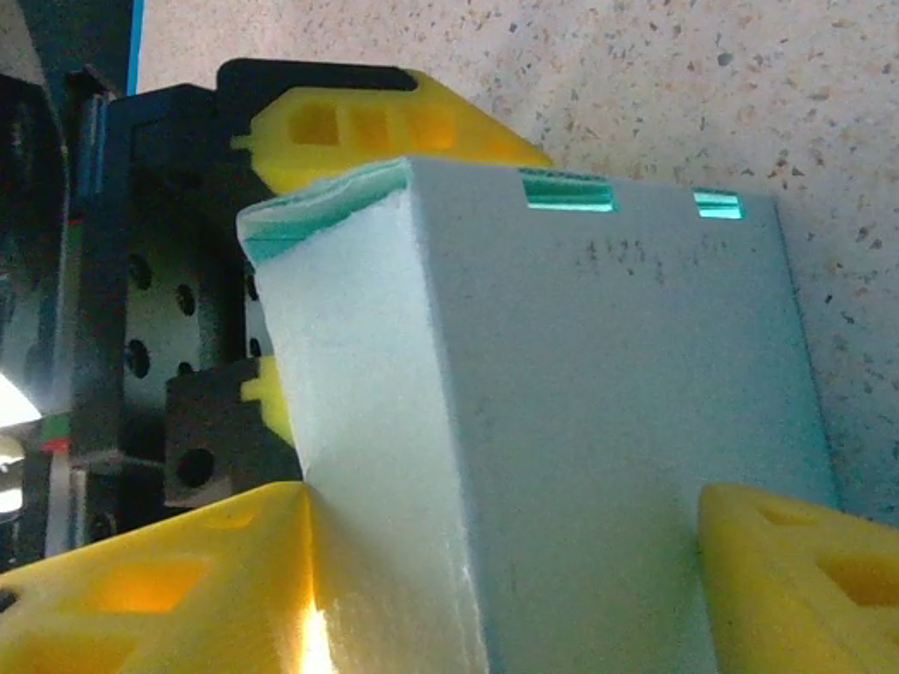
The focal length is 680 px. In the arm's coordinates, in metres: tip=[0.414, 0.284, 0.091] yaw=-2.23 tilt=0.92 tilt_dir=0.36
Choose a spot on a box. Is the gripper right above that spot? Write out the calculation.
Box: at (581, 348)
Spot straight below the gripper: (507, 518)
Error right in the picture ≈ 0.010 m
Error up in the picture ≈ 0.024 m
Picture right, in the arm's axes = (cos(yaw), sin(yaw)) = (cos(-2.23), sin(-2.23)) = (-0.612, -0.790)
Picture up, in the arm's axes = (-sin(yaw), cos(yaw)) = (0.790, -0.612)
Move = error right · picture right + error up · picture up = 0.010 · (-0.612, -0.790) + 0.024 · (0.790, -0.612) = (0.013, -0.023) m
Target = tip + move = (0.414, 0.284) + (0.013, -0.023) = (0.427, 0.261) m
Distance to move = √(0.013² + (-0.023)²) = 0.026 m
Lined up (within 0.02 m)? 0.026 ≥ 0.02, so no
